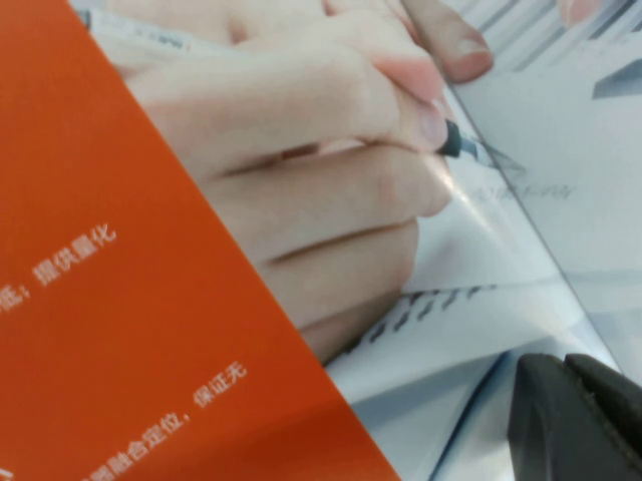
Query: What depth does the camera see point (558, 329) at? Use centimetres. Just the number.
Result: 11.6
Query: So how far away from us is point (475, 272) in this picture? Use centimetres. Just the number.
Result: 11.2
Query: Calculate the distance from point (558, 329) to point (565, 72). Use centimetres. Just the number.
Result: 4.8
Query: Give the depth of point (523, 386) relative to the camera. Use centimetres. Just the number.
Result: 10.6
